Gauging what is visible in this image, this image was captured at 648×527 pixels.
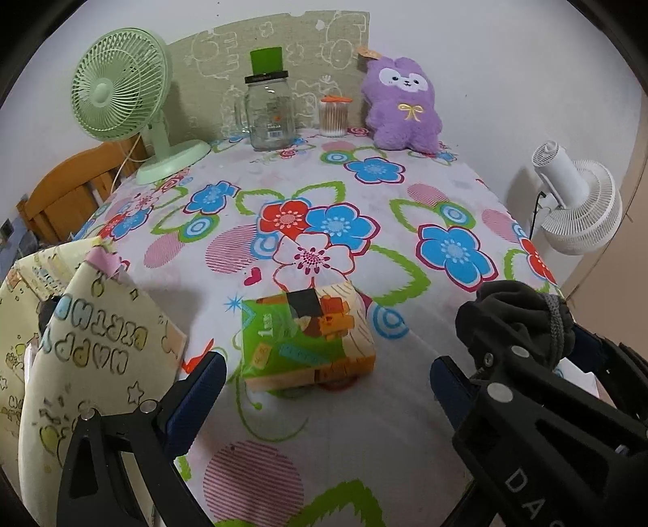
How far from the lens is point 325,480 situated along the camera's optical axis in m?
0.101

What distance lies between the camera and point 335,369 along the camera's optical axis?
0.417 feet

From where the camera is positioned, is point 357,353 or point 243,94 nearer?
point 357,353

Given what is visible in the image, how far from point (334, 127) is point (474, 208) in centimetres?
30.0

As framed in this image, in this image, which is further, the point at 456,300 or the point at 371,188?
the point at 371,188

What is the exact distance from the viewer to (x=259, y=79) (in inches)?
11.05

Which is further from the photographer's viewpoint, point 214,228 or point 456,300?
point 214,228

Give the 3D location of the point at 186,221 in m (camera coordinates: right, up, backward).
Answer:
(-0.163, 0.072, -0.252)

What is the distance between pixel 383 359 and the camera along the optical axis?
0.478 ft

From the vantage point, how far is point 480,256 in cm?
20.2

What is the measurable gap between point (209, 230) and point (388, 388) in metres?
0.221

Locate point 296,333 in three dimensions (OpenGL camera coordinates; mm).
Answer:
(-16, -26, -130)

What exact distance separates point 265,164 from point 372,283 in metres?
0.267

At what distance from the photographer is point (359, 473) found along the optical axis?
0.102m

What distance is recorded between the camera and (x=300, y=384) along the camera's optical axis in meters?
0.130

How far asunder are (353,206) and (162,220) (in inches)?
9.32

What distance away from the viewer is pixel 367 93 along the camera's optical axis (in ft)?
1.143
